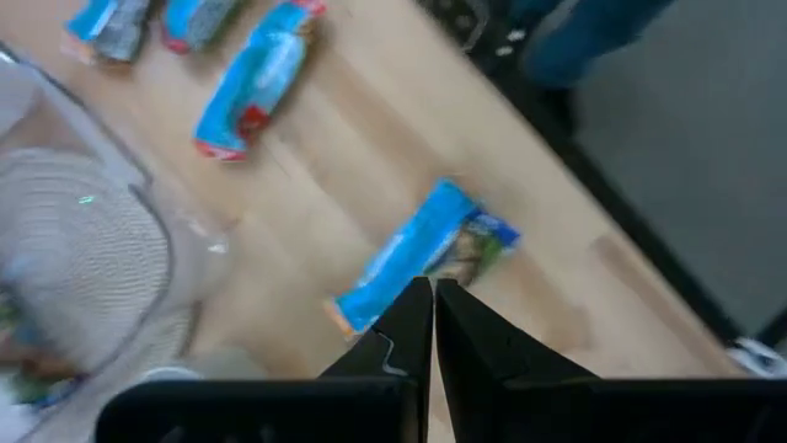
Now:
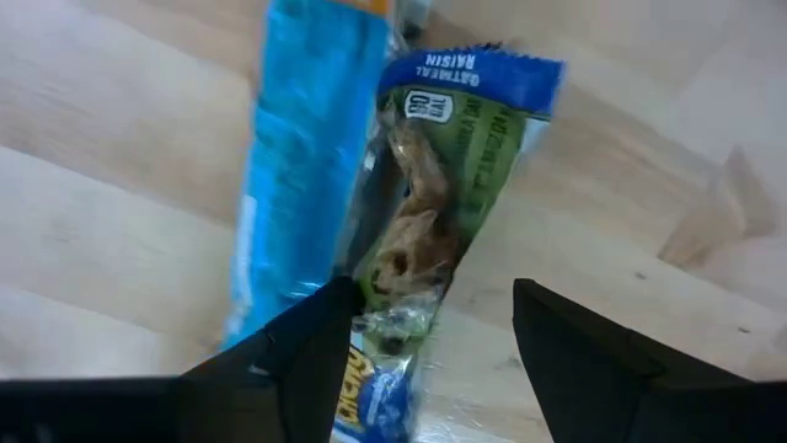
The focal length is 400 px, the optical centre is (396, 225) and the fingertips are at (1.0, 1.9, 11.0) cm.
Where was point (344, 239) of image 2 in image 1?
[429, 262]
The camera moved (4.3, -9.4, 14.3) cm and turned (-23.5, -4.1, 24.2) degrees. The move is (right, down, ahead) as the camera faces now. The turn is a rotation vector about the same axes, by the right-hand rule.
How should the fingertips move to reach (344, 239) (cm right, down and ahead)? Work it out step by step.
Same point in image 1: (429, 262)
Lens distortion: small
Corrected for the turn = (429, 262) rotated by (23.5, 4.1, -24.2) degrees = (437, 73)
Parallax in y = 73 - 239 = -166 px
Pixels from centre = 73 - 225 = -152 px
Depth = (focal length · move down - pixels from centre · move ahead) / parallax = (400 · (-9.4) - (-152) · 14.3) / (-166) = (-3760 - (-2173.6)) / (-166) = -1586.4 / (-166) = 9.6 cm
Right of the camera = (x - centre x) · depth / focal length = (344 - 396) · 9.6 / 400 = -1.2 cm
Down from the camera = (y - centre y) · depth / focal length = (239 - 225) · 9.6 / 400 = 0.3 cm
Offset = (right, down, depth) - fingertips = (-1.2, 0.3, 9.6) - (1.0, 1.9, 11.0) = (-2.2, -1.6, -1.4) cm
If I closed now, would that point be between the fingertips? no
